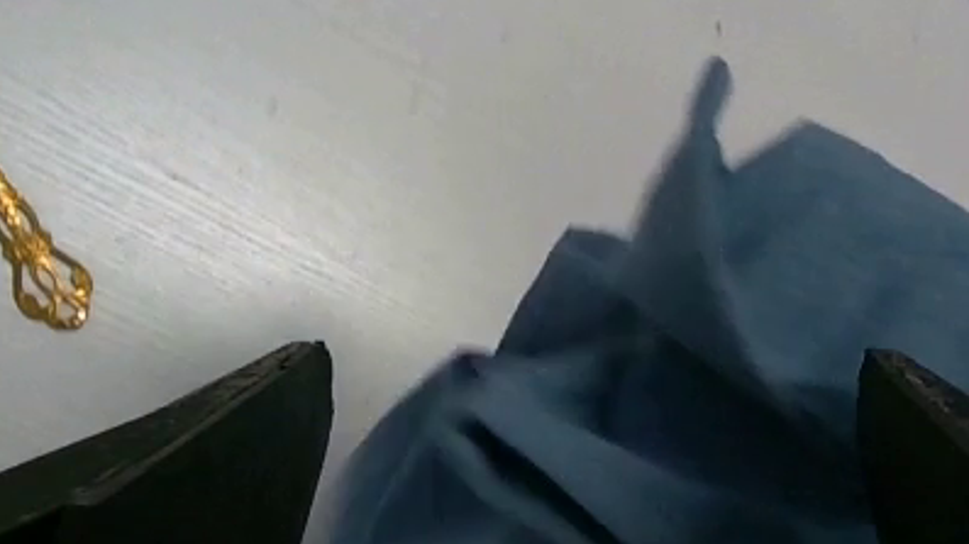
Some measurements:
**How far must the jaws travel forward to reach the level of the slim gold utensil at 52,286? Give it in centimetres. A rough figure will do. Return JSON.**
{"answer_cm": 14}

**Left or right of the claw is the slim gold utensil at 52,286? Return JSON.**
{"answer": "left"}

